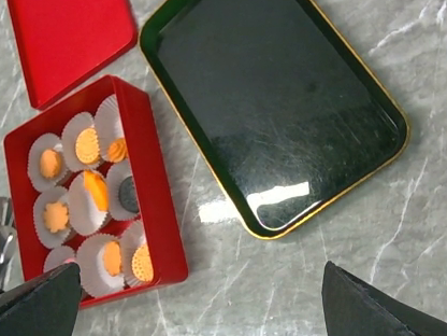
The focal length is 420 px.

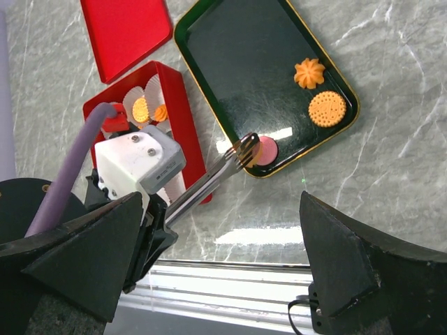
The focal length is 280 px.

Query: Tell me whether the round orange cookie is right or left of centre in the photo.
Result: Right.
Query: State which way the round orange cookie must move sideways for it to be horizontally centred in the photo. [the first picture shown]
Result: Right.
